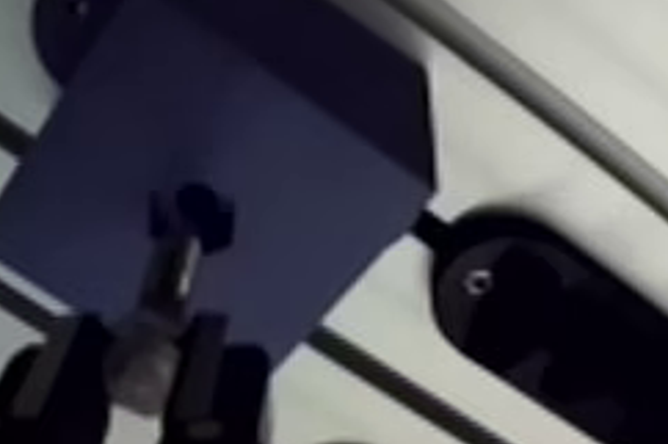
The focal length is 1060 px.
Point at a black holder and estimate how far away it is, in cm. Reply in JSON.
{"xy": [564, 329], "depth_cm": 30.3}
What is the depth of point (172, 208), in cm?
22.2
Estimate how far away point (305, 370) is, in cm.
33.0
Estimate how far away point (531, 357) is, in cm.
30.7
